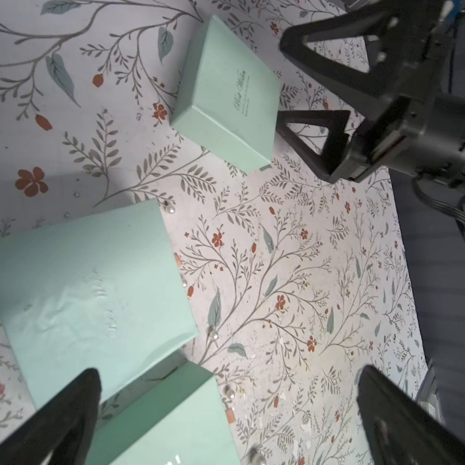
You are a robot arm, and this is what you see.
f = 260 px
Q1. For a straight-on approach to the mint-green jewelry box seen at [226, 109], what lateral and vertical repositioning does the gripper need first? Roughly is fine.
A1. 0 centimeters left, 8 centimeters up

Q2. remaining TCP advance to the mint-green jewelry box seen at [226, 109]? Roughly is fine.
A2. 17 centimeters

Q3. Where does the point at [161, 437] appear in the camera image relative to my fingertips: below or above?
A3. below

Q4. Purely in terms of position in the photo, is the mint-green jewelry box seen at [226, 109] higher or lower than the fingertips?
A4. higher

